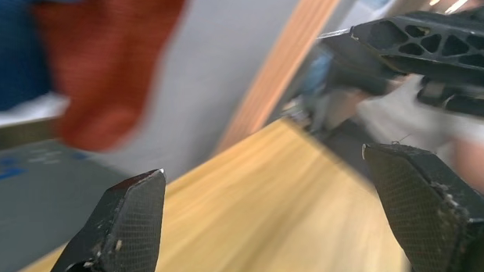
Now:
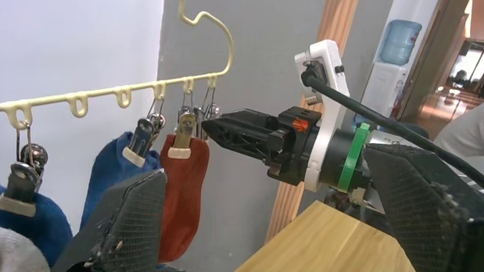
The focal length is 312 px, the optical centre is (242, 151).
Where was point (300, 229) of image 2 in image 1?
[260, 144]
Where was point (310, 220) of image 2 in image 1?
[271, 137]
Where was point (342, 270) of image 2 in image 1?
[298, 196]
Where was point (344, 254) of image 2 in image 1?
[301, 179]
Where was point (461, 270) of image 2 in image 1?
on the gripper
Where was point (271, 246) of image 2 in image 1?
[227, 156]
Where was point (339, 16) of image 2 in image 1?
out of view
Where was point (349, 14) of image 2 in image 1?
out of view
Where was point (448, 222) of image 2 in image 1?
on the gripper
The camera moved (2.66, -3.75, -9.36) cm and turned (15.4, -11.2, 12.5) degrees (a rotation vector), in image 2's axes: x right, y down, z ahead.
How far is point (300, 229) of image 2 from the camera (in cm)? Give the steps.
Match in image 1: (260, 144)
Lens distortion: small
Corrected for the turn = (260, 144) rotated by (-15.4, 11.2, -12.5) degrees = (331, 219)
Parallax in x = 331 - 300 = 31 px
Pixels from centre = 331 - 242 = 89 px
Depth = (focal length * move right - pixels from centre * move ahead) / parallax = (312 * 2.66 - 89 * (-9.36)) / 31 = (829.92 - (-833.04)) / 31 = 1662.96 / 31 = 53.6 cm
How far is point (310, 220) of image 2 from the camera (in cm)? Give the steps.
Match in image 1: (271, 137)
Lens distortion: small
Corrected for the turn = (271, 137) rotated by (-15.4, 11.2, -12.5) degrees = (341, 209)
Parallax in x = 341 - 310 = 31 px
Pixels from centre = 341 - 242 = 99 px
Depth = (focal length * move right - pixels from centre * move ahead) / parallax = (312 * 2.66 - 99 * (-9.36)) / 31 = (829.92 - (-926.64)) / 31 = 1756.56 / 31 = 56.7 cm
